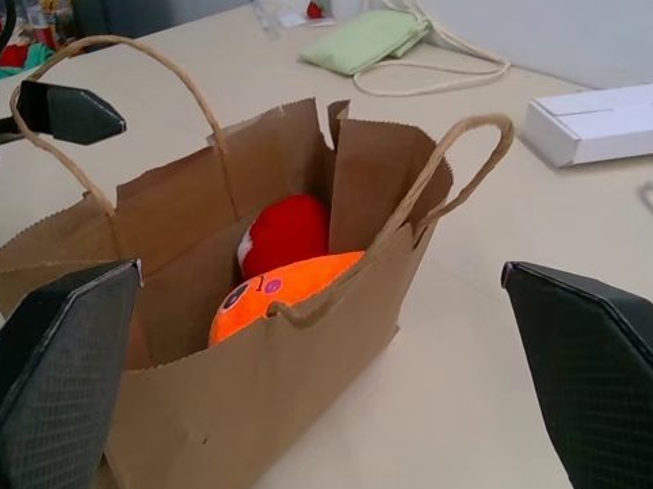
- how wide would u say the red toy at <289, 232> is
[m] Round it. Just the number.
= 0.05
